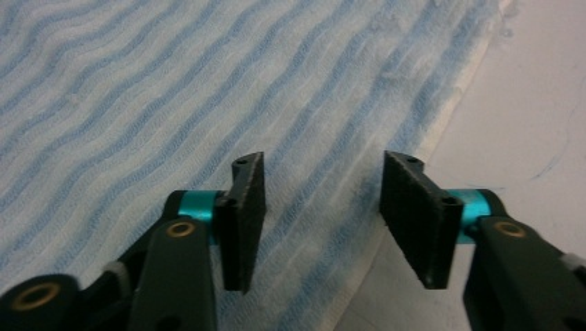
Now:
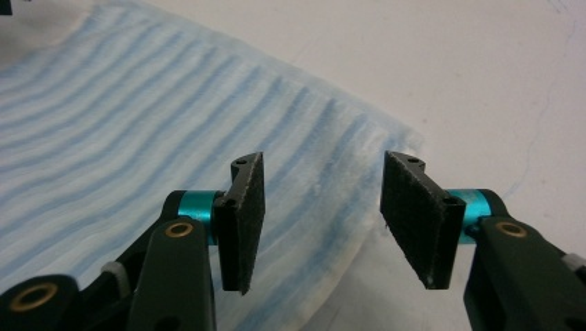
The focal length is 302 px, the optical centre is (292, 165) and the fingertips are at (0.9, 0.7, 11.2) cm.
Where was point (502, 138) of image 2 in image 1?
[539, 106]
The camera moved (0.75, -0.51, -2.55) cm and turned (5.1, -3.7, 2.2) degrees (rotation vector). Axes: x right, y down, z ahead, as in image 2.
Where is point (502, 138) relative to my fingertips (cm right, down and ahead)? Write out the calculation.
Match in image 1: (539, 106)
Lens distortion: small
Without the rotation = (539, 106) rotated by (-5.1, 3.7, -2.2) degrees = (567, 121)
Shift in x = 567 - 502 = 65 px
Pixels from centre = 567 - 292 = 275 px
Depth = (focal length × move right - pixels from centre × move ahead) / shift = (302 × 0.75 - 275 × (-2.55)) / 65 = (226.5 - (-701.25)) / 65 = 927.75 / 65 = 14.3 cm
Right of the camera ≈ 10.1 cm
Down from the camera ≈ -1.3 cm
From the fingertips = (right, down, depth) - fingertips = (10.1, -1.3, 14.3) - (0.9, 0.7, 11.2) = (9.2, -2.0, 3.1) cm
Would closing now pinch that exact spot? no
